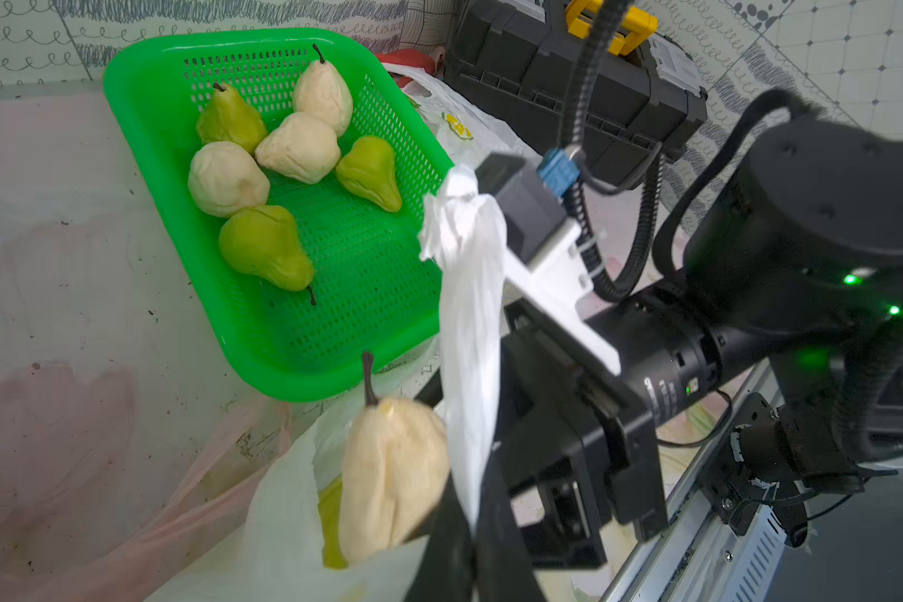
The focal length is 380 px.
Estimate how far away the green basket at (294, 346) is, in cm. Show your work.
Physical size ≈ 26.6 cm
Edge pixels: (175, 246), (428, 129)
Size in the image = √((428 − 175)² + (246 − 129)²) = 279 px
Depth = focal length × physical size ÷ size in the image = 380 × 26.6 ÷ 279 = 36.2 cm
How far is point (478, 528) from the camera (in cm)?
6.9
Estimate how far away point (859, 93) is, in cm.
53.2
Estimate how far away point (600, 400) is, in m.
0.139
